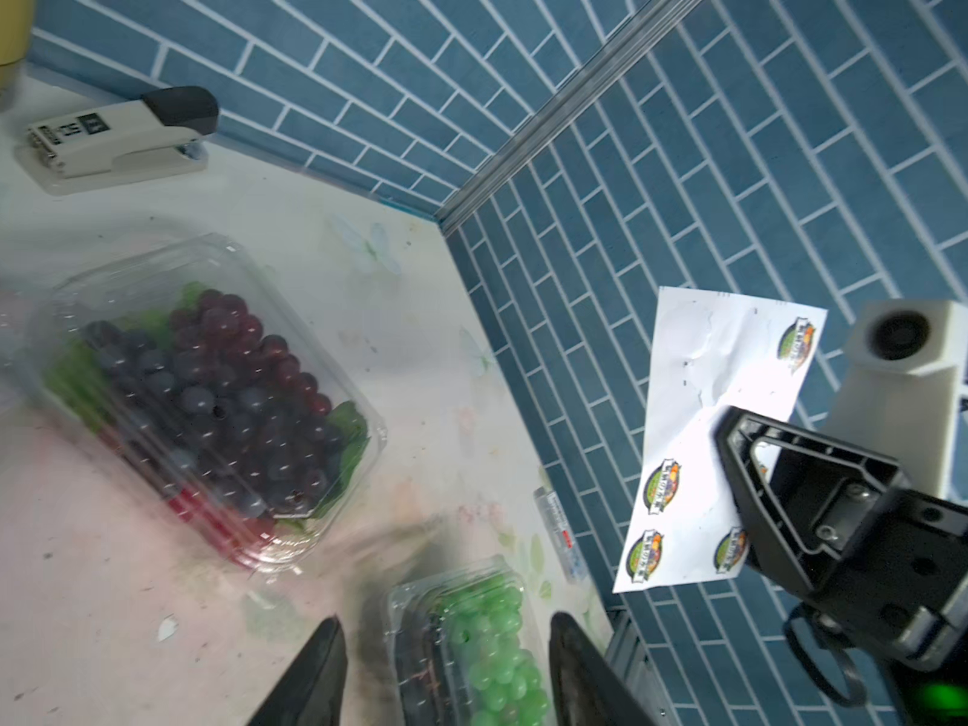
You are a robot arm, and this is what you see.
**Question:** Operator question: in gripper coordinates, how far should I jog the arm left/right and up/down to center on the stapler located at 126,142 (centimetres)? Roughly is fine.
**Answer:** left: 24 cm, then up: 11 cm

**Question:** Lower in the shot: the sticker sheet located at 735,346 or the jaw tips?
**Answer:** the jaw tips

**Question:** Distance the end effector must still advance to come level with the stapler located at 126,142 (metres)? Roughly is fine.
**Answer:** 0.29 m

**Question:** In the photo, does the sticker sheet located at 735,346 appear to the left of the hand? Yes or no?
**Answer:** no

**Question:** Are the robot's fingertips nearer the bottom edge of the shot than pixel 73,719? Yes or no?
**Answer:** no

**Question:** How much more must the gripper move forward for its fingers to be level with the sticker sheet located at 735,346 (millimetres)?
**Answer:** 85 mm

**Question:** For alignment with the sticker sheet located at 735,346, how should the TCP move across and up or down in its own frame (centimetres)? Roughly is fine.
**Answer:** right: 11 cm, then up: 3 cm

